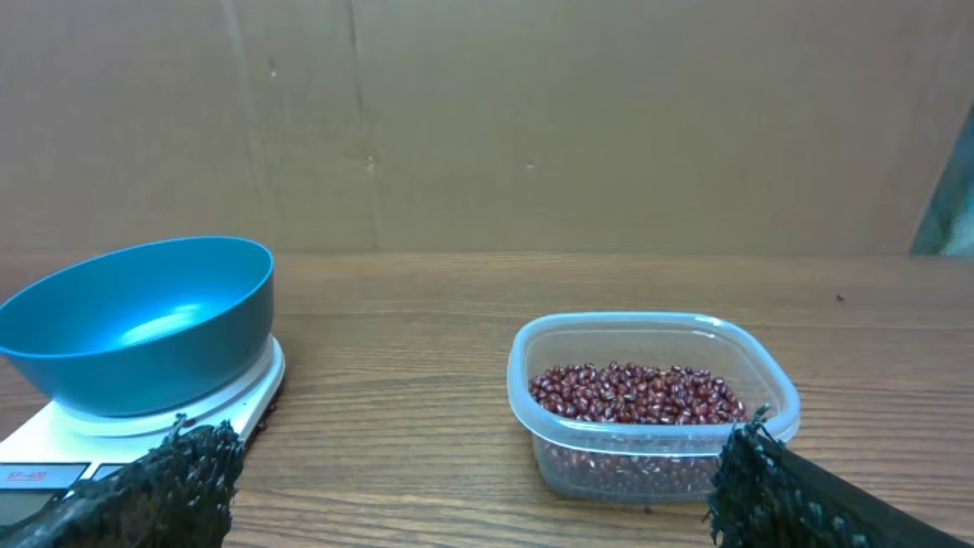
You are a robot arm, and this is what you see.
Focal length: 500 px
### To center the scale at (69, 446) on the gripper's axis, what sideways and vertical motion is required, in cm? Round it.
27 cm to the left; 16 cm down

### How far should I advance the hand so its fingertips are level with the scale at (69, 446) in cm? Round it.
16 cm

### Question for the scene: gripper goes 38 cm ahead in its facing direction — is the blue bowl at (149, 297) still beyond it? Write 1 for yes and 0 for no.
0

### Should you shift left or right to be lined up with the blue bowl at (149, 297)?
left

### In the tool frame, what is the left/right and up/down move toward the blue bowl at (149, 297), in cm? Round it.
28 cm to the left; 12 cm down

